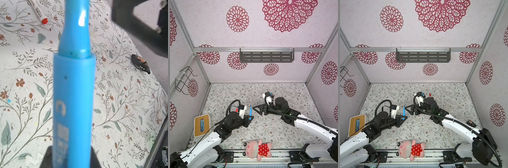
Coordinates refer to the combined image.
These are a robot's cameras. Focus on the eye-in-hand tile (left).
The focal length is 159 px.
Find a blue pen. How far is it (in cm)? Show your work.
Location: (73, 95)
Edges: (53, 84), (94, 86)
Size in the image = sqrt((94 - 53)^2 + (86 - 84)^2) = 41 px
Physical size ≈ 1.4 cm
Distance = focal length * physical size / size in the image = 159 * 1.4 / 41 = 5.4 cm
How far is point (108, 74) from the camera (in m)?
0.465
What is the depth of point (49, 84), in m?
0.325
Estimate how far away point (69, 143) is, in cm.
5.7
